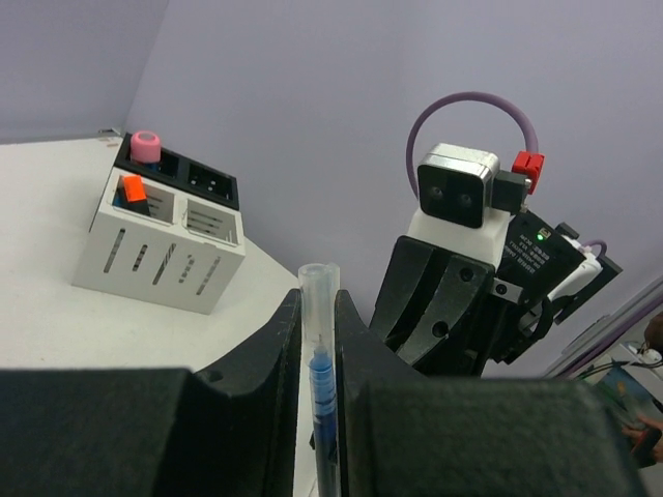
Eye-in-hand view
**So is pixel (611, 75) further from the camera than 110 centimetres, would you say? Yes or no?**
No

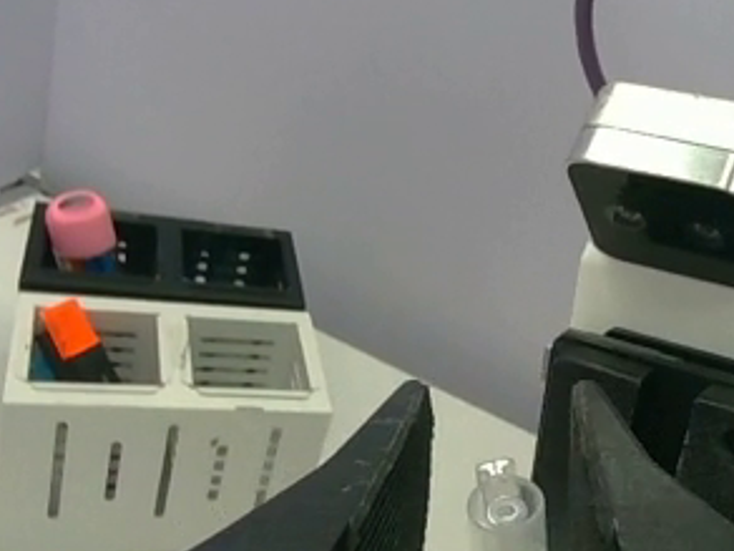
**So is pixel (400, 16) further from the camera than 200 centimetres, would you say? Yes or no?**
No

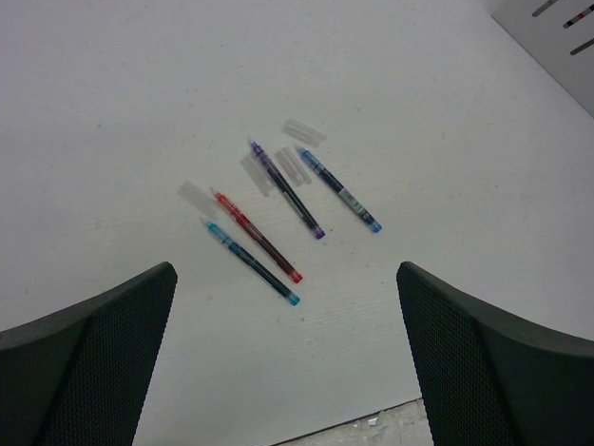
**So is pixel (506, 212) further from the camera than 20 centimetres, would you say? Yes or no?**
Yes

